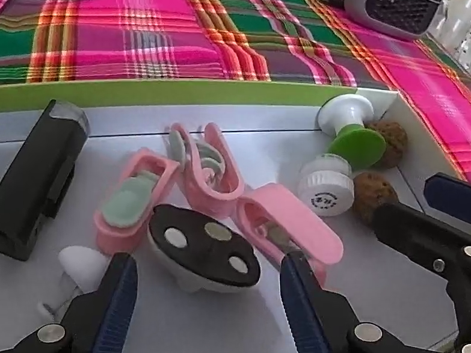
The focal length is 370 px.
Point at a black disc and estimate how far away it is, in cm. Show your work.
Pixel: (206, 249)
Edge pixels: (147, 228), (257, 283)
Span in the image = sqrt((257 - 147)^2 + (283 - 228)^2) = 123 px
Actual span ≈ 4.5 cm
Distance from the camera = focal length * actual span / span in the image = 370 * 4.5 / 123 = 13.5 cm
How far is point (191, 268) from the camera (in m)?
0.119
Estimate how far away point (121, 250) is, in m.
0.130
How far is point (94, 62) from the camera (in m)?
0.219
